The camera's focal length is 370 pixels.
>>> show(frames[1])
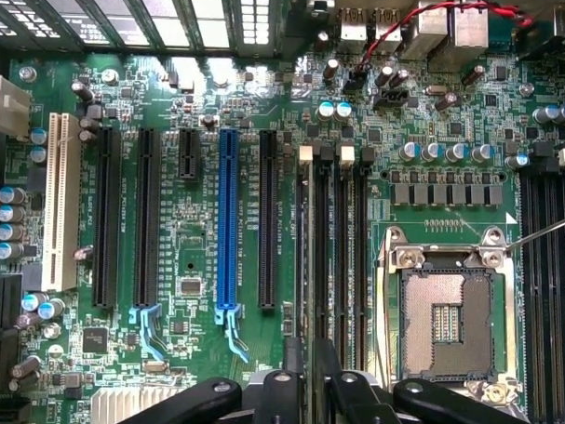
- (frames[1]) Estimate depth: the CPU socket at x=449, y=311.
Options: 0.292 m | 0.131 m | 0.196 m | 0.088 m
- 0.196 m
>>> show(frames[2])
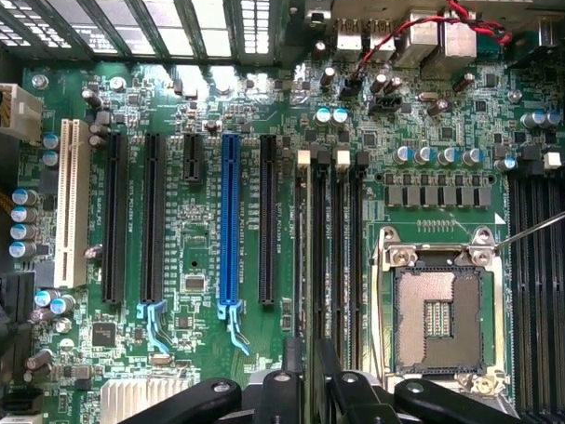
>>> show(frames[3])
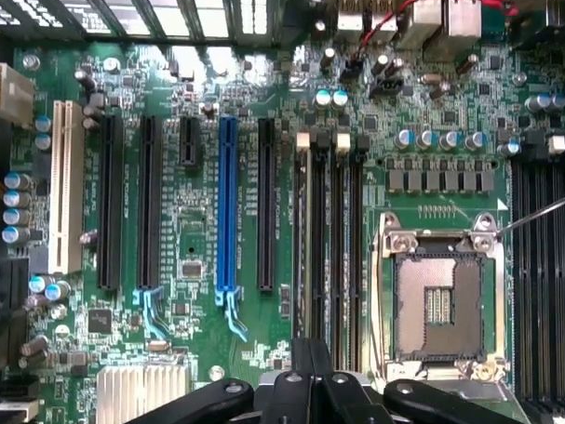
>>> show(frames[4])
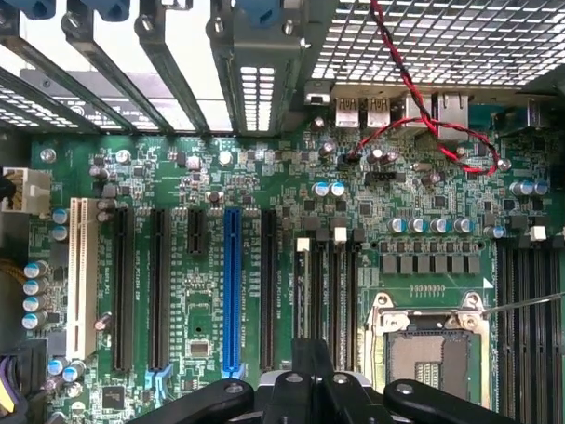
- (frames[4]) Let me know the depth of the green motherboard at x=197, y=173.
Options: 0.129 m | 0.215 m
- 0.215 m
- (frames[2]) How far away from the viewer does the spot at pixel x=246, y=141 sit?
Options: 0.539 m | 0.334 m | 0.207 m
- 0.207 m
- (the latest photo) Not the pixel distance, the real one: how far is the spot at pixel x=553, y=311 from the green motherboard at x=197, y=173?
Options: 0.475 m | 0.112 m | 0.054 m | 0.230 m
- 0.230 m
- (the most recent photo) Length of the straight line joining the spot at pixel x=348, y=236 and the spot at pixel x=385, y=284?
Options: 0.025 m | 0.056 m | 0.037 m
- 0.037 m
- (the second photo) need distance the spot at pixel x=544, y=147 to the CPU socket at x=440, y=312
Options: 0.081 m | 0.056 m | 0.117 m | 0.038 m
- 0.117 m
